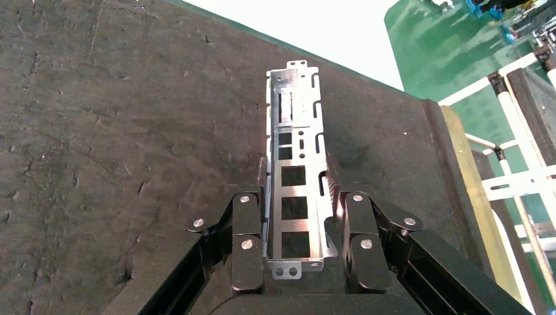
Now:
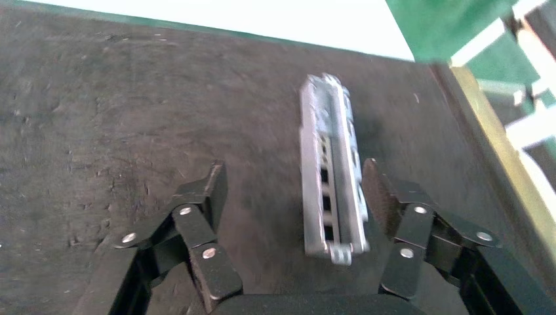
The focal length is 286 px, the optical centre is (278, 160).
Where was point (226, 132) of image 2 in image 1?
[194, 129]
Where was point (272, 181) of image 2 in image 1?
hidden
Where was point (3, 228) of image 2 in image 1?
out of view
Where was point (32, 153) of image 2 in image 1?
out of view
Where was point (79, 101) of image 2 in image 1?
[10, 52]
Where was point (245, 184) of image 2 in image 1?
[203, 194]
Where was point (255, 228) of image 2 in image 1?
hidden
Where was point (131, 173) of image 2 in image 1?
[59, 156]
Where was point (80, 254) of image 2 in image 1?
out of view
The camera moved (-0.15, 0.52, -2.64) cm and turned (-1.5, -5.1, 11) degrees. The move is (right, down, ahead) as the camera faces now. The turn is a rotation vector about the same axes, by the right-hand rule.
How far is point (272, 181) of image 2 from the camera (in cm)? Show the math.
Same point in image 1: hidden, so can't triangulate
Depth by eye ≈ 19.2 cm
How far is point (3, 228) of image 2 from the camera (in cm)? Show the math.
Same point in image 1: out of view, so can't triangulate
Depth by eye ≈ 13.1 cm
